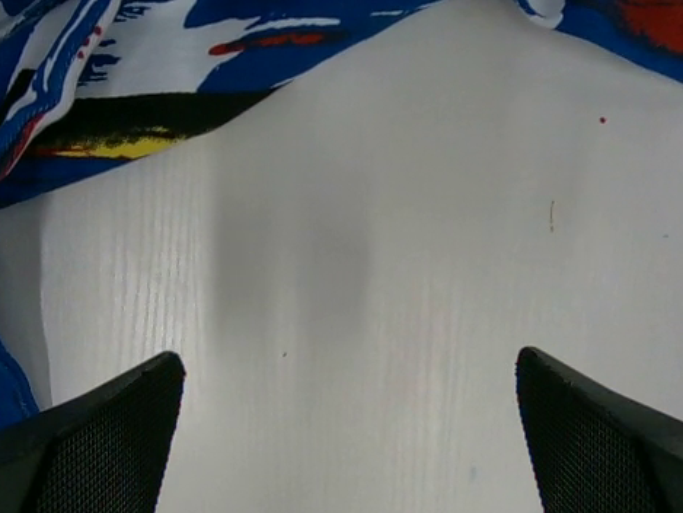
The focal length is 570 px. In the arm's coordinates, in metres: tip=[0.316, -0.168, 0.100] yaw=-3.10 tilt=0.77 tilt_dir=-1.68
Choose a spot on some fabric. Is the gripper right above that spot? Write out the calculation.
Fabric: at (74, 56)
Where the gripper would land: (315, 310)
Error right in the picture ≈ -0.077 m
Error up in the picture ≈ 0.088 m
Picture right, in the arm's axes = (cos(yaw), sin(yaw)) = (cos(-3.10), sin(-3.10)) = (-0.999, -0.042)
Picture up, in the arm's axes = (-sin(yaw), cos(yaw)) = (0.042, -0.999)
Move = error right × picture right + error up × picture up = -0.077 × (-0.999, -0.042) + 0.088 × (0.042, -0.999) = (0.081, -0.085) m
Target = tip + move = (0.316, -0.168) + (0.081, -0.085) = (0.397, -0.253) m
Distance to move = √(0.081² + (-0.085)²) = 0.117 m
Lined up (within 0.02 m)? 0.117 ≥ 0.02, so no
